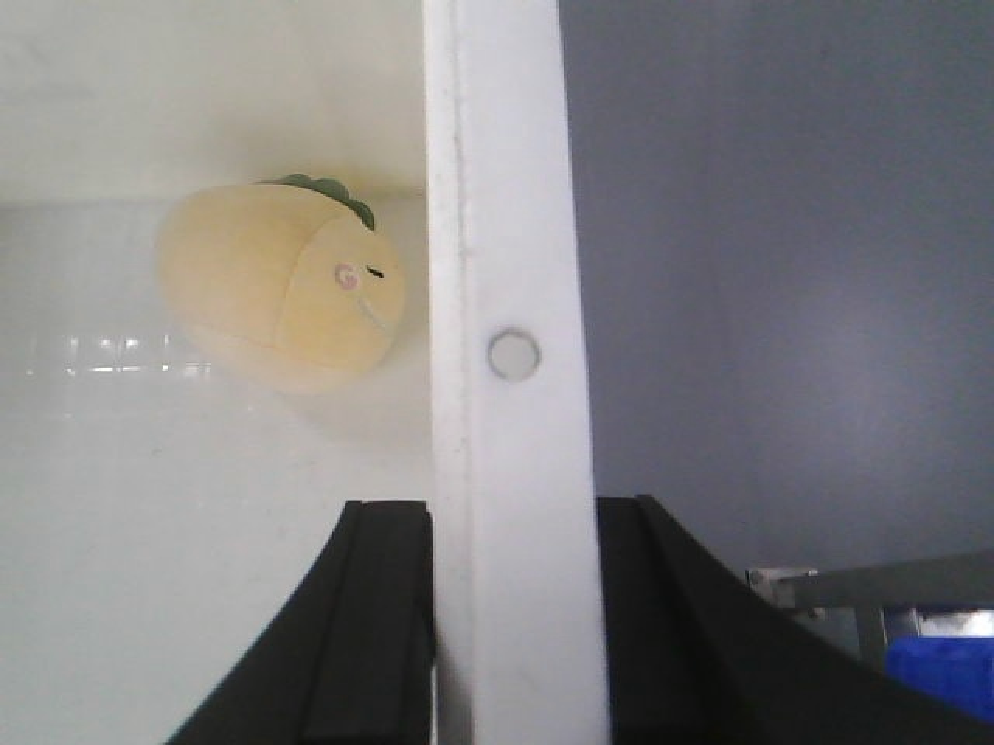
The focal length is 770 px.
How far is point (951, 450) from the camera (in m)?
0.990
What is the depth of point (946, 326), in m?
1.004
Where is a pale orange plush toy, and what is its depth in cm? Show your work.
Location: (281, 283)
Edge pixels: (170, 305), (401, 269)
Size in pixels = √((401 − 170)² + (305 − 269)²) = 234 px
Actual size ≈ 8.4 cm
Depth = focal length × actual size / size in pixels = 770 × 8.4 / 234 = 27.6 cm
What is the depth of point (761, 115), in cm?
101.6
